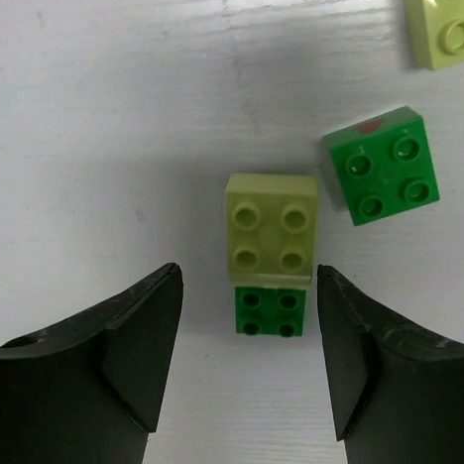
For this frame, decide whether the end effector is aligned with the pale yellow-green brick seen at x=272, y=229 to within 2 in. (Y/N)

Y

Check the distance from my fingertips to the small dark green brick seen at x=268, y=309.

31 mm

